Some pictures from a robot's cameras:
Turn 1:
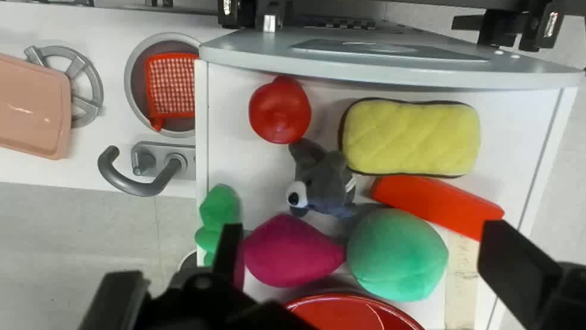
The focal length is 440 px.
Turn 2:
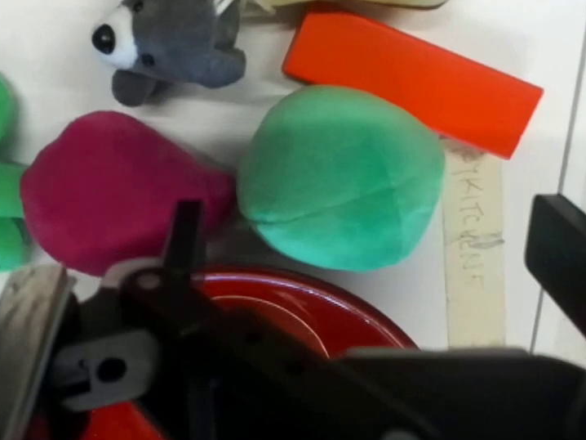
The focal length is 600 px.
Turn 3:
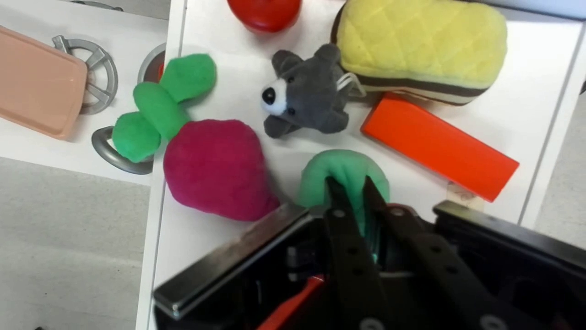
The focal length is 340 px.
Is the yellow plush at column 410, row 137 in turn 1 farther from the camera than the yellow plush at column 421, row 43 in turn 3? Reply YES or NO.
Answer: YES
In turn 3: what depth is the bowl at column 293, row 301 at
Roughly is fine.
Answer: 12 cm
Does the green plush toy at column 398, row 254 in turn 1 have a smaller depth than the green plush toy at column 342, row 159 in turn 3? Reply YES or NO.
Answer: NO
